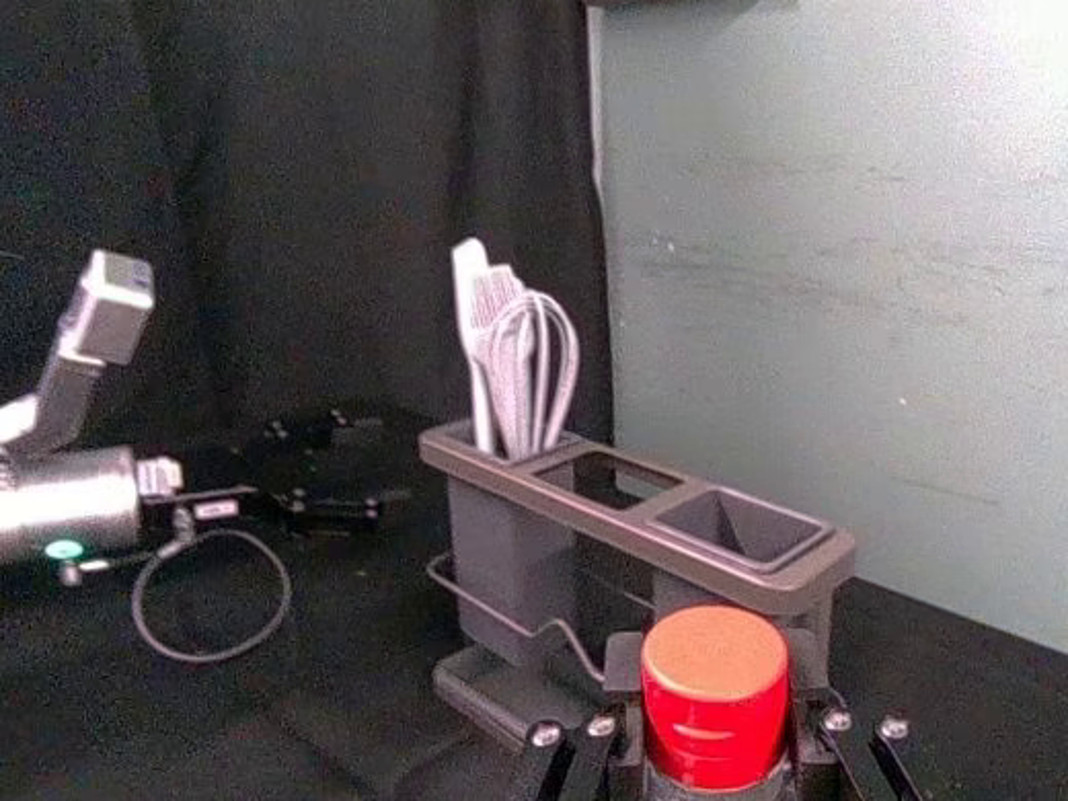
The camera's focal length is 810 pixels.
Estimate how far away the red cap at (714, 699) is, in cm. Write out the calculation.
Actual size ≈ 2.7 cm
Endpoints: (714, 606), (714, 787)
Size in the image = 787 - 606 = 181 px
Distance from the camera = focal length · actual size / size in the image = 810 · 2.7 / 181 = 12.1 cm
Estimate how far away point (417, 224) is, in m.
0.98
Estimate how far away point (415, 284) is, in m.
1.01
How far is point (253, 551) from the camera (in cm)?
63.2
